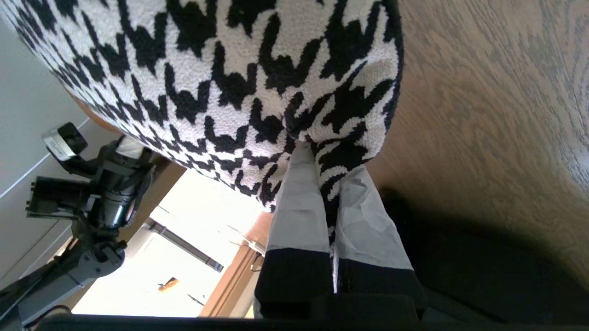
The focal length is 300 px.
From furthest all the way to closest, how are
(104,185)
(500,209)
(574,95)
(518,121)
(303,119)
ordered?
1. (500,209)
2. (104,185)
3. (518,121)
4. (574,95)
5. (303,119)

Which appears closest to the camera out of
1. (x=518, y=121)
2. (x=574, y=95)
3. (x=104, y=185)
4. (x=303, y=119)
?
(x=303, y=119)

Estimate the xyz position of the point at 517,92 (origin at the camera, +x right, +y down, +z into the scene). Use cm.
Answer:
(23.1, -7.6, 30.6)

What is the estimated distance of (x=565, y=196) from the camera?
38.0 centimetres

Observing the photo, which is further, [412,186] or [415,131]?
[412,186]

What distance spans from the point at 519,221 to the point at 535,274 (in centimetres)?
8.3

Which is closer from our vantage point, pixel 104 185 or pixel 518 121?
pixel 518 121

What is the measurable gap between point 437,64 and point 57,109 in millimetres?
619

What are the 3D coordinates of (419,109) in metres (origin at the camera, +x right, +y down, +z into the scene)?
(0.159, -0.073, 0.382)

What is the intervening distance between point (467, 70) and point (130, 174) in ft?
1.42

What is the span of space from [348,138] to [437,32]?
0.26m

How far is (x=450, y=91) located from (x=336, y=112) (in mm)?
294

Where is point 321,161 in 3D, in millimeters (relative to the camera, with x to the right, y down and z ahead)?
(9, -1, 112)

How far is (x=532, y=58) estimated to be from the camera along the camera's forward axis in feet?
0.90

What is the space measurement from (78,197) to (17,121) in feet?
0.74

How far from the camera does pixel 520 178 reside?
39.4 centimetres

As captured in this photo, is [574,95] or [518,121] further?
[518,121]

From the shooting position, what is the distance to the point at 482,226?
51.3 centimetres

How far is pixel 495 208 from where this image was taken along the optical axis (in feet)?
1.52

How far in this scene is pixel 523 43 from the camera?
0.27 metres

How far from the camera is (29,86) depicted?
1.656 ft

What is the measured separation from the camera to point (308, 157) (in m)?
0.12

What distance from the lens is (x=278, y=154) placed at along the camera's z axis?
14.6 cm
